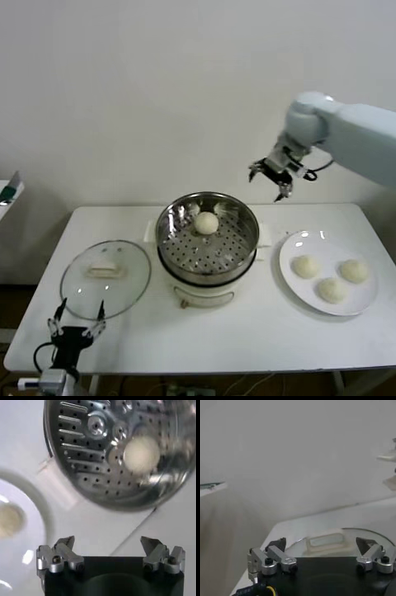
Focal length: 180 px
So how much further back is the surface at (223, 501) than the cover at pixel (326, 543), then?
Roughly 15.1 inches

So how much further back is the surface at (262, 509) than the surface at (367, 511), then?
Roughly 6.6 inches

So how much further back is the surface at (237, 484) than the surface at (354, 448), then?
Roughly 4.6 inches

How far away from the viewer does the surface at (230, 514) sit?
Roughly 31.2 inches

Along the viewing direction, how far away is the surface at (295, 507)?
Roughly 28.7 inches

